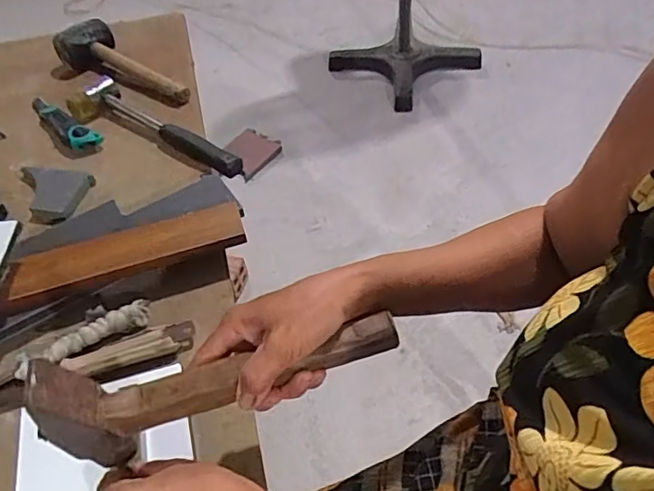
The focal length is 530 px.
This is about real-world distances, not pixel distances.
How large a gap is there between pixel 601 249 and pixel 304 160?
1.192m

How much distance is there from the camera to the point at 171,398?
359 mm

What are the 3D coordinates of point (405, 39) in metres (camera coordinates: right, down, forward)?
(0.237, -0.624, 1.603)

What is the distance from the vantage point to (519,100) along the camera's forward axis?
4.977 feet

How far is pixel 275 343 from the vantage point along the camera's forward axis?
35.1 cm

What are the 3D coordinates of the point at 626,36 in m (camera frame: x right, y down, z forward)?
(0.937, -0.653, 1.657)

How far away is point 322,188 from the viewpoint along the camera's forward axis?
1402mm

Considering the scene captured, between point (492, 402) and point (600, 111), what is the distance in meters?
1.246

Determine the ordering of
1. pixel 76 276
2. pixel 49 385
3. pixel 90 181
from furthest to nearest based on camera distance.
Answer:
pixel 90 181 > pixel 76 276 > pixel 49 385

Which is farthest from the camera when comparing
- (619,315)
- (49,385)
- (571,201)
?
(571,201)

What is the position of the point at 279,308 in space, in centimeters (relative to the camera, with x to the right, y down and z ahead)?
(-3.4, 4.4, 37.2)

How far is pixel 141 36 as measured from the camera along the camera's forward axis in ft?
2.801

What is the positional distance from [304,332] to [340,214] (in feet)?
3.310

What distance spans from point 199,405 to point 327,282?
0.406ft

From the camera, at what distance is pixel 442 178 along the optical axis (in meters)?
1.382

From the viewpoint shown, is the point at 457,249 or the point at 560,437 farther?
the point at 457,249

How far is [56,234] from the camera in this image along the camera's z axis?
0.586m

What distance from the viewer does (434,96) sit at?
62.20 inches

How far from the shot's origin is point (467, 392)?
104.9 cm

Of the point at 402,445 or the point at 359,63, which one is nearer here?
the point at 402,445

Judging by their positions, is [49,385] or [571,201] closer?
[49,385]

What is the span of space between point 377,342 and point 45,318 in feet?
1.209

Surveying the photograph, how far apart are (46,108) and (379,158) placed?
890 millimetres
